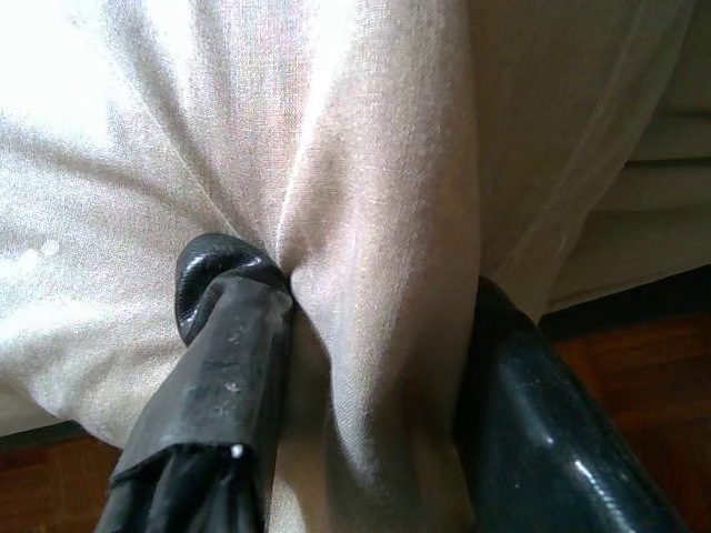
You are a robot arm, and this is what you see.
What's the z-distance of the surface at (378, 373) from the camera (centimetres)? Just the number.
6.4
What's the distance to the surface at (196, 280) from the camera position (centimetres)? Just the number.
9.0
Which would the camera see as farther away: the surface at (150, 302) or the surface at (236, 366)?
surface at (150, 302)
